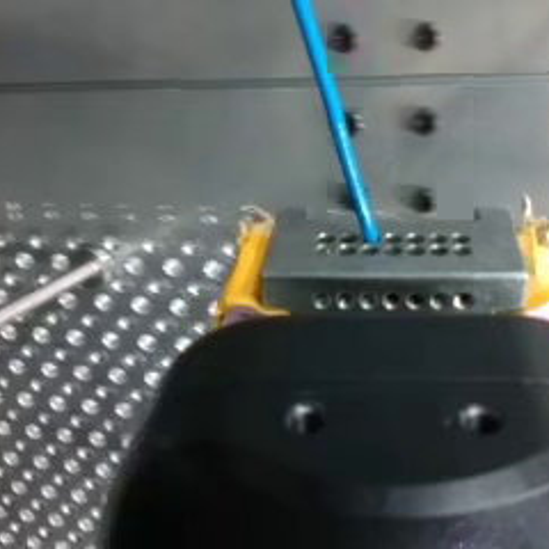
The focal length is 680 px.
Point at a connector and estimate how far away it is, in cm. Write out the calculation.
Pixel: (392, 275)
Endpoints: (266, 260), (522, 260)
Apparent span = 522 − 266 = 256 px
Real span ≈ 4.3 cm
Distance = focal length × real span / apparent span = 680 × 4.3 / 256 = 11.4 cm
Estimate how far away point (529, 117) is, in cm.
25.3
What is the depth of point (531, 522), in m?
0.06
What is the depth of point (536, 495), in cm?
6.5
